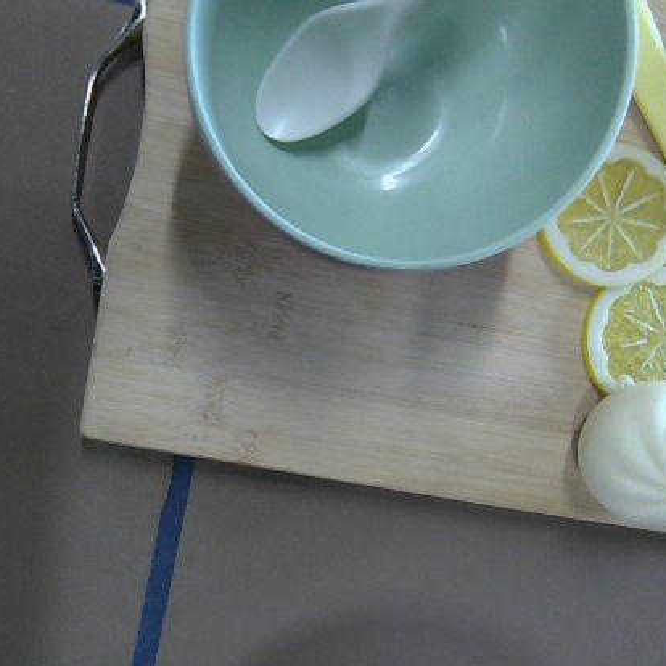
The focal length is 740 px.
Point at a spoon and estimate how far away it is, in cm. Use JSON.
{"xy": [324, 73], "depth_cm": 26.1}
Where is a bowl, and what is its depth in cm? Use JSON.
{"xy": [496, 113], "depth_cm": 26.4}
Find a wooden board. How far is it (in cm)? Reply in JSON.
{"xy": [248, 349], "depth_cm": 30.1}
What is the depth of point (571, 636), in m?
0.334
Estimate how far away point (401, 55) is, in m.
0.263
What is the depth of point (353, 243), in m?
0.237
